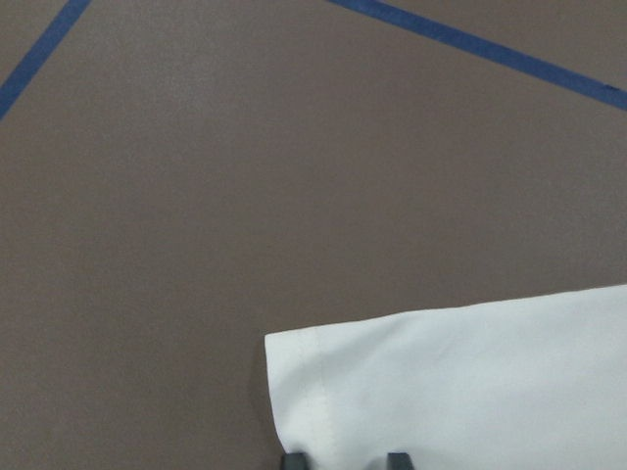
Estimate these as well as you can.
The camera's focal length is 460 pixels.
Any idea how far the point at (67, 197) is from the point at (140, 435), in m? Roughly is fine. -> 0.10 m
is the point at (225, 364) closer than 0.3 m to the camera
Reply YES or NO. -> YES
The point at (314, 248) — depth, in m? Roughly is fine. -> 0.18 m
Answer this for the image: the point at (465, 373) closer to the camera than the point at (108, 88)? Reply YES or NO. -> YES
